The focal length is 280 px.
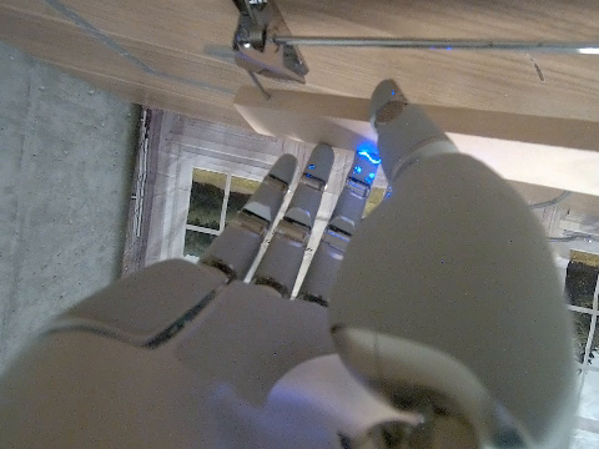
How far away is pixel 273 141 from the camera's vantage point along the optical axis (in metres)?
0.638

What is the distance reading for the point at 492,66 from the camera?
16.7 centimetres

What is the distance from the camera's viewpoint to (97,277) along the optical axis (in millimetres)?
716

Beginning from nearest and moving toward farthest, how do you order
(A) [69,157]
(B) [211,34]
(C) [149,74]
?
(B) [211,34] → (C) [149,74] → (A) [69,157]

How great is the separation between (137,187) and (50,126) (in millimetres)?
174

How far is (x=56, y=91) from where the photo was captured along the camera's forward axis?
1.799ft

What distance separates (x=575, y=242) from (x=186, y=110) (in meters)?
0.890

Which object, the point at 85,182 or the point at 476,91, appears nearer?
the point at 476,91

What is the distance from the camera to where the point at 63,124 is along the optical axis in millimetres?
569

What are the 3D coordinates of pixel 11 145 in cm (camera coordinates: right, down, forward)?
(-42.9, -11.0, 50.2)

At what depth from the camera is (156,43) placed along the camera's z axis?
0.296 m

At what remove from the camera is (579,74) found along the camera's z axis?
0.146m

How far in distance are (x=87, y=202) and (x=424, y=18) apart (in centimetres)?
70.9

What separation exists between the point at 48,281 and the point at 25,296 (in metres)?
0.040

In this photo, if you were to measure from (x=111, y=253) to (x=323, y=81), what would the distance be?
68.9 cm

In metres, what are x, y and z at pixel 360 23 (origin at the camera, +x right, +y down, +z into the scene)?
(0.038, -0.114, 0.170)

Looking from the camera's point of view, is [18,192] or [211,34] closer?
[211,34]

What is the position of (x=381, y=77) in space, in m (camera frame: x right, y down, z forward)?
(0.069, -0.112, 0.225)

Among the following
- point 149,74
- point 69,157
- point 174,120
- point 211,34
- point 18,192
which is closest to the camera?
point 211,34

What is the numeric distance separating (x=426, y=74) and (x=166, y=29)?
0.721ft

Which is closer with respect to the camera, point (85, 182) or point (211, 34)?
point (211, 34)

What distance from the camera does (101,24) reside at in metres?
0.293

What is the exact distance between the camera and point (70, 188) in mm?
606
